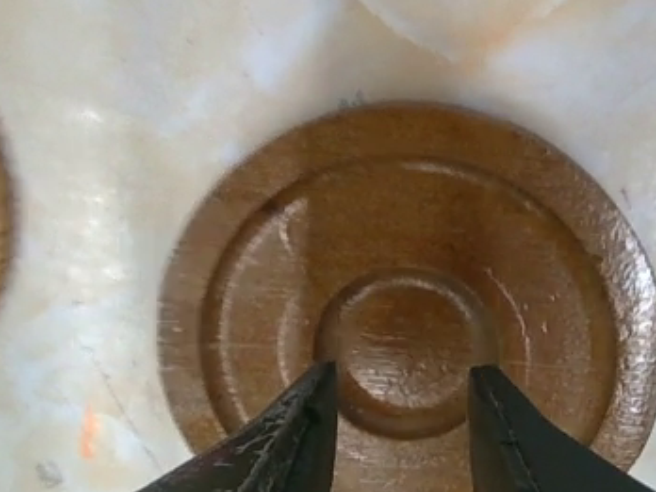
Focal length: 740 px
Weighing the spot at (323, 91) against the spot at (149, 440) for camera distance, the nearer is the spot at (323, 91).
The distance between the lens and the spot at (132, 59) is 16.0 centimeters.
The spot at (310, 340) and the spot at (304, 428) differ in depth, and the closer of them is the spot at (304, 428).
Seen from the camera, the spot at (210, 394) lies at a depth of 17.2 centimeters.
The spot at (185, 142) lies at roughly 16.3 centimeters from the camera.
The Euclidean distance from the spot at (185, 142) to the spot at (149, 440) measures 7.5 centimeters.
